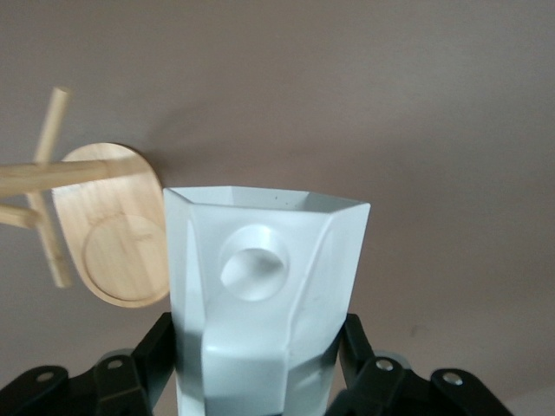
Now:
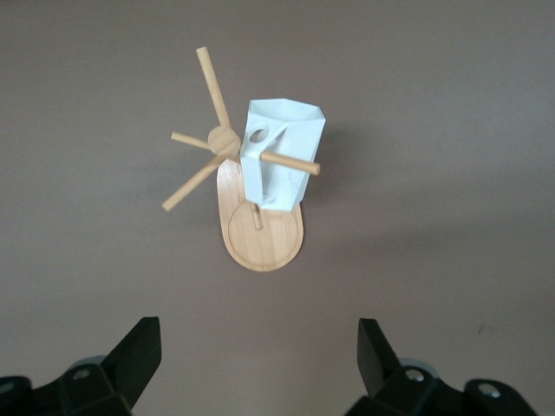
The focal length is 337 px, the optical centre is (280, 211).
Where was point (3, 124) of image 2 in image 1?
out of view
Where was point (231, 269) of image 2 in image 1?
[99, 307]
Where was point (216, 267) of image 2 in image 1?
[80, 308]
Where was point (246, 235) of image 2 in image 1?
[109, 264]
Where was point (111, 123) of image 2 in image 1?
out of view
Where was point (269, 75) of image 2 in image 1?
[101, 47]
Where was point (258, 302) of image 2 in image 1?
hidden
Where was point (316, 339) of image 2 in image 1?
hidden
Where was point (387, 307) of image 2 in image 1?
hidden
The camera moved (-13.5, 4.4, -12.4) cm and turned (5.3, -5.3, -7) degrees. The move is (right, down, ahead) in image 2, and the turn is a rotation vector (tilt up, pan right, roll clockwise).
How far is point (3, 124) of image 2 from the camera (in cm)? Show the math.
In image 1: out of view, so can't triangulate
Depth by eye ≈ 56.9 cm
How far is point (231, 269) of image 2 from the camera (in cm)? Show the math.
In image 1: (99, 307)
Lens distortion: small
Corrected for the turn = (99, 307) rotated by (-5.3, 5.3, 7) degrees = (121, 316)
Parallax in x = 121 - 231 = -110 px
Pixels from centre = 121 - 280 = -159 px
Depth = (focal length × move right - pixels from centre × move ahead) / parallax = (337 × (-13.5) - (-159) × (-12.4)) / (-110) = (-4549.5 - 1971.6) / (-110) = -6521.1 / (-110) = 59.3 cm
